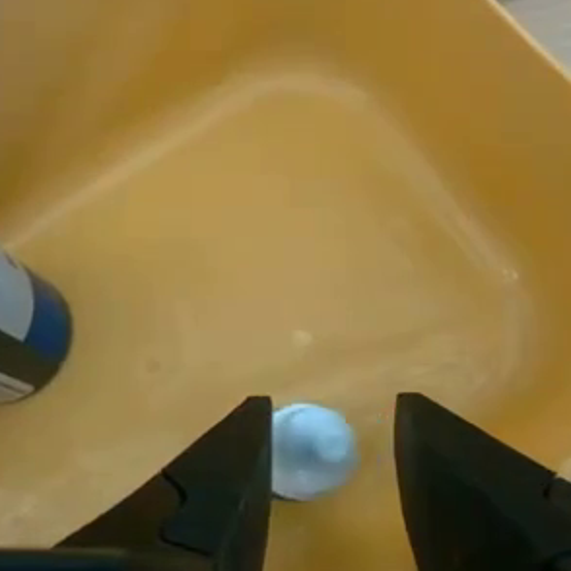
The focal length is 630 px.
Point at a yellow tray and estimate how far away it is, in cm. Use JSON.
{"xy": [447, 210], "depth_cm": 16.7}
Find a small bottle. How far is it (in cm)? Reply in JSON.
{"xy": [309, 449], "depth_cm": 12.6}
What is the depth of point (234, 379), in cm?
16.0
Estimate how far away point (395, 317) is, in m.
0.161
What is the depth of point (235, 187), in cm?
17.5
